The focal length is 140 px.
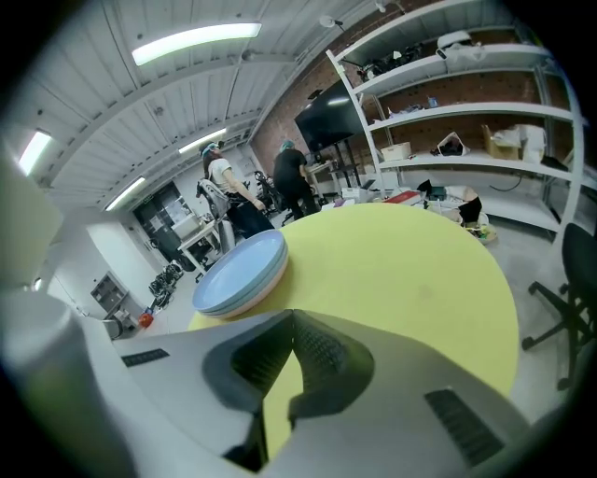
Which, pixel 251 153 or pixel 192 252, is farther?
pixel 251 153

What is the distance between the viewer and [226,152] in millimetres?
4371

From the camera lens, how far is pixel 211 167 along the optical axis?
45.64 inches

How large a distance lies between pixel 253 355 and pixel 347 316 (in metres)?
0.132

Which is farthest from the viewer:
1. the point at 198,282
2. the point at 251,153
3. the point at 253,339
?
the point at 251,153

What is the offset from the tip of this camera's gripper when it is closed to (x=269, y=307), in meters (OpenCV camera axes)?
(-0.038, 0.061, 0.119)

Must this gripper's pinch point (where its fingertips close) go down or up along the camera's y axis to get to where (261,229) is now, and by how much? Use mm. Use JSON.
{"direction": "up", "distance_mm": 175}

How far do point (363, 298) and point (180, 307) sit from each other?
292.5cm

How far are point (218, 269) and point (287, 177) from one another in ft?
5.364

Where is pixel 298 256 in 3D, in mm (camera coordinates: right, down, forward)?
(5, 34, 315)

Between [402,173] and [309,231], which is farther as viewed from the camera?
[402,173]

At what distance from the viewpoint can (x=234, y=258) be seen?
399mm

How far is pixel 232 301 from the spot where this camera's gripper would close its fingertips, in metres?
0.125

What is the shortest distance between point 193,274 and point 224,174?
284.5 cm

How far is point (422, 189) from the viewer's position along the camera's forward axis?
43.07 inches

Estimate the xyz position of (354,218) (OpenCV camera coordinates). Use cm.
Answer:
(15.0, -5.7, 34.4)

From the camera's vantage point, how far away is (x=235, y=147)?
4454 millimetres

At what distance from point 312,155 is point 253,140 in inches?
131.37

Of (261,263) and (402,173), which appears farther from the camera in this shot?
(402,173)

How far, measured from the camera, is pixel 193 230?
1717mm

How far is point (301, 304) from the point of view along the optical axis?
0.677 ft

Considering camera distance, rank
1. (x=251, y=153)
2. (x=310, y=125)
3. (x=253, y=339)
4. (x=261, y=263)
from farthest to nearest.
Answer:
(x=251, y=153)
(x=310, y=125)
(x=261, y=263)
(x=253, y=339)

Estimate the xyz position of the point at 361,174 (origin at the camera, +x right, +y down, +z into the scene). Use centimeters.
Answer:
(115.4, -117.3, 220.0)

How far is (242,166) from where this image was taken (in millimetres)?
4788

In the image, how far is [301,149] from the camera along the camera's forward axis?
2.929 metres

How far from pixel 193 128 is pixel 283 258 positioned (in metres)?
4.099

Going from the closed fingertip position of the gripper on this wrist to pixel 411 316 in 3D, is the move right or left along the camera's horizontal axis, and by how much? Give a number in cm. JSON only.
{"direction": "right", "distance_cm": 14.0}
